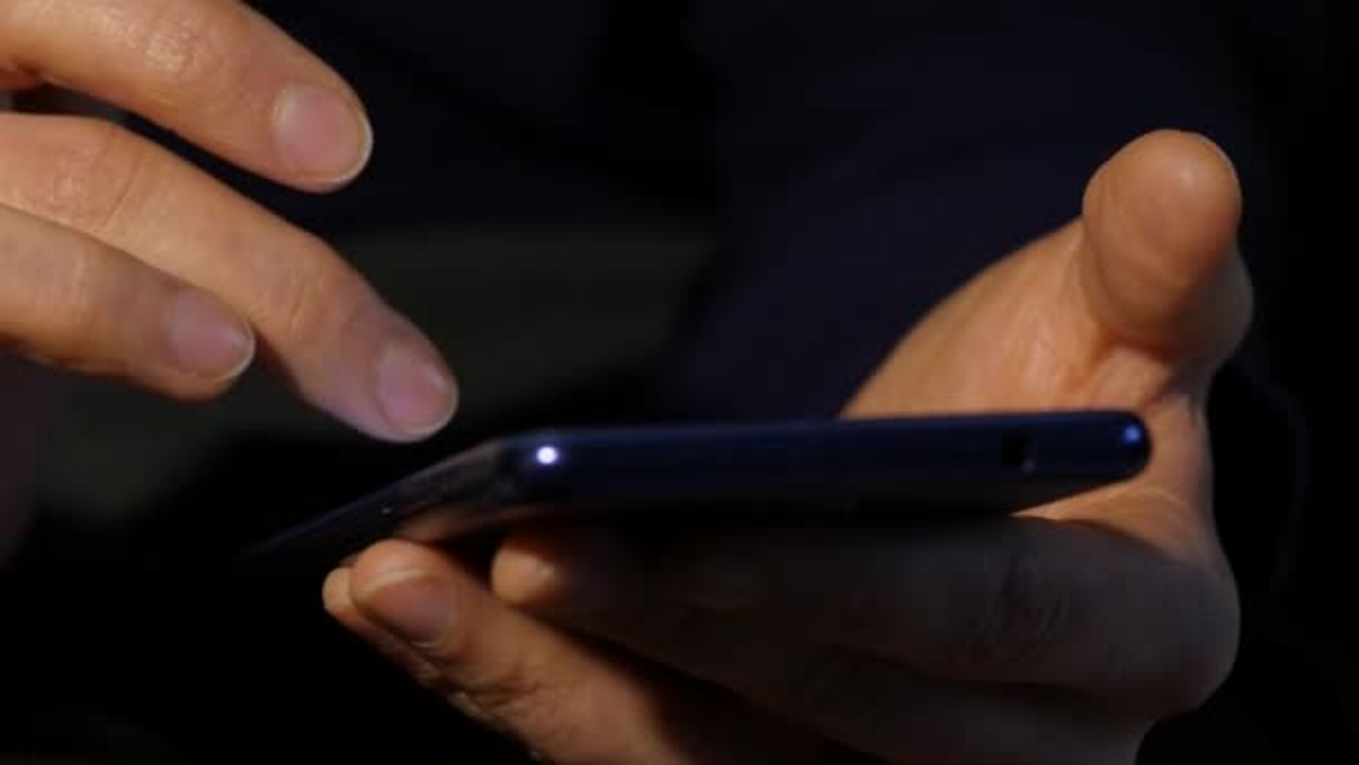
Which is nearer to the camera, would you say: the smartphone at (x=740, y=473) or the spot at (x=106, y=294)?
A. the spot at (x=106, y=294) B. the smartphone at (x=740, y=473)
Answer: B
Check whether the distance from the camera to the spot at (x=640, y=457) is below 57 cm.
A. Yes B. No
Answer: A
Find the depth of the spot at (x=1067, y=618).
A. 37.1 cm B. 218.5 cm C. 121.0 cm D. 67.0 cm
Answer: A
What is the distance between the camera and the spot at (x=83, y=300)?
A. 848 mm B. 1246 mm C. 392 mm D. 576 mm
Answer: C
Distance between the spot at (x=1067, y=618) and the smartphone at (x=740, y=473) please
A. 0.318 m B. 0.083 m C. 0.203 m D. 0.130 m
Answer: B
